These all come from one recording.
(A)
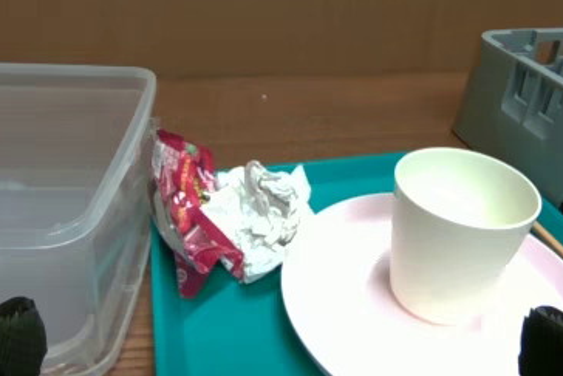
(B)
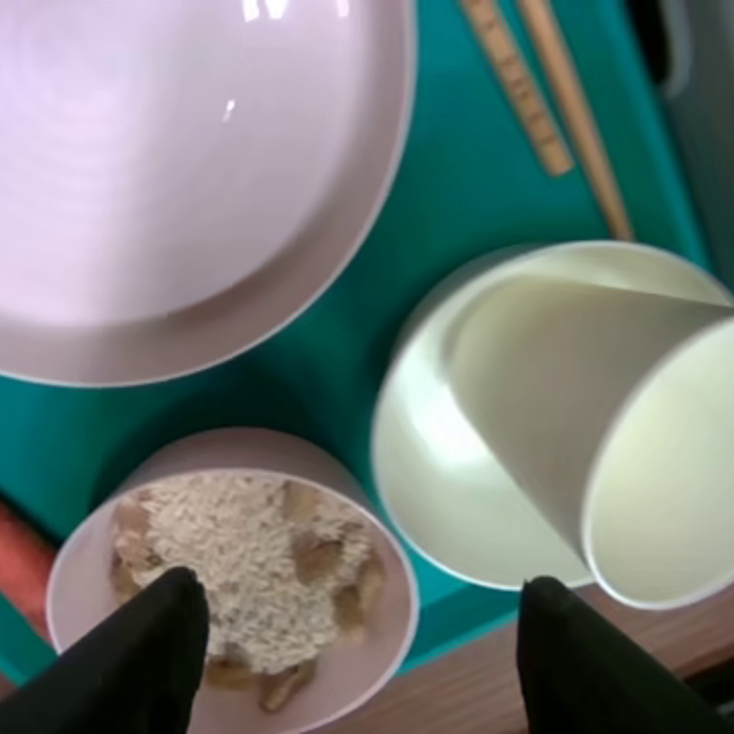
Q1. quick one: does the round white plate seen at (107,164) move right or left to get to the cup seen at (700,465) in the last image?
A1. right

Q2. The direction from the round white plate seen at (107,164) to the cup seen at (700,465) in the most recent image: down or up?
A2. down

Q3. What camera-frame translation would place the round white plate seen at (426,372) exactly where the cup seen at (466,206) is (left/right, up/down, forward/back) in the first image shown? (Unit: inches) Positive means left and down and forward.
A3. -1.3, -3.4, +1.4

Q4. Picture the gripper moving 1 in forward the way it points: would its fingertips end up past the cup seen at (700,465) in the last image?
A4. Nope.

